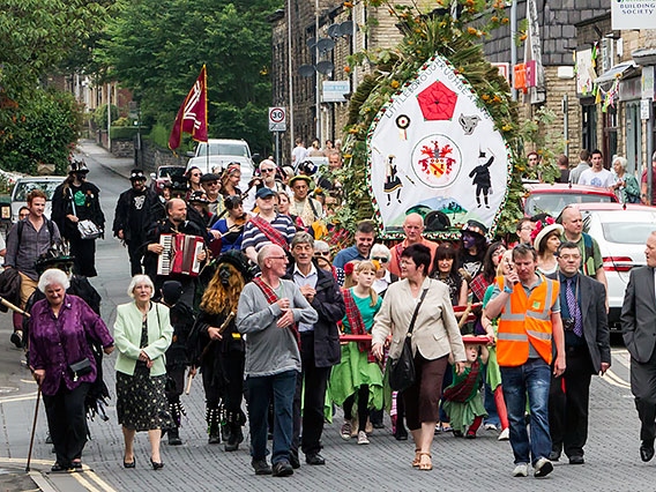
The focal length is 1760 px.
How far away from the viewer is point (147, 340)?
537 inches

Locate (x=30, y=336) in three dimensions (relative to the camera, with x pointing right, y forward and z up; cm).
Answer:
(-225, 1326, -68)

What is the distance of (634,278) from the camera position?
13175 millimetres

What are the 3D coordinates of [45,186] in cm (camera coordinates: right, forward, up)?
(-659, 4101, 139)

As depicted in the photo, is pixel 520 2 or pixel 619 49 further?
pixel 520 2

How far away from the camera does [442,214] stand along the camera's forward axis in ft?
60.0

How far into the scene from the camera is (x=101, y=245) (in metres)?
40.6

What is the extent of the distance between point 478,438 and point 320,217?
762 centimetres

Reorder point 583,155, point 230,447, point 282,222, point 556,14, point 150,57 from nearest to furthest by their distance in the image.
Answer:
point 230,447
point 282,222
point 583,155
point 556,14
point 150,57

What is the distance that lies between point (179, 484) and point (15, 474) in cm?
150

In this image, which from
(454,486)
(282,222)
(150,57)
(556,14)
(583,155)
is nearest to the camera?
(454,486)

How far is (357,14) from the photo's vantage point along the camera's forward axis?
7076 cm

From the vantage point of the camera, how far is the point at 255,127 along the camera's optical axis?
257 feet

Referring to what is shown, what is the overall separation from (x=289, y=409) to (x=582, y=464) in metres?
2.26

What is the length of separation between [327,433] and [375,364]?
98cm

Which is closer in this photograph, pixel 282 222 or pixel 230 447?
pixel 230 447

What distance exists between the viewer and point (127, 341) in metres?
13.5

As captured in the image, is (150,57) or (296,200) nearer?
(296,200)

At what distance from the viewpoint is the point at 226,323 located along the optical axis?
548 inches

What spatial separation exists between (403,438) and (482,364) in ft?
3.00

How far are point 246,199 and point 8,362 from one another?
4130 millimetres

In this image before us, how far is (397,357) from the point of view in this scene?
1289cm

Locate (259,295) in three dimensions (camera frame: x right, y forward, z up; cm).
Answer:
(-50, 1279, -36)
